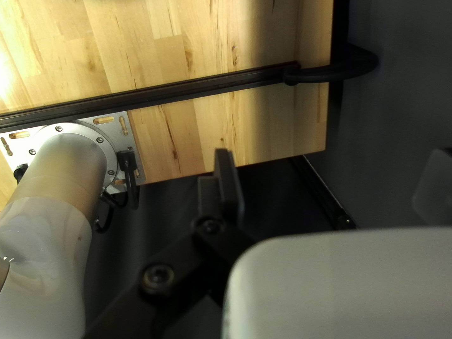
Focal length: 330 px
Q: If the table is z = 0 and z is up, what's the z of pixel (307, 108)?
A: 0.0 cm
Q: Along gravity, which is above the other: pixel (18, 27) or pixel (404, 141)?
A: pixel (404, 141)
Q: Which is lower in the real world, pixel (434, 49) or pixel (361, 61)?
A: pixel (361, 61)
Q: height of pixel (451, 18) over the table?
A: 8.5 cm
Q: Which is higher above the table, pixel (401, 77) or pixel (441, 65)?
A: pixel (441, 65)
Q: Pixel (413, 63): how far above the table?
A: 4.8 cm
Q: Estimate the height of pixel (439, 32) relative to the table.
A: 7.5 cm
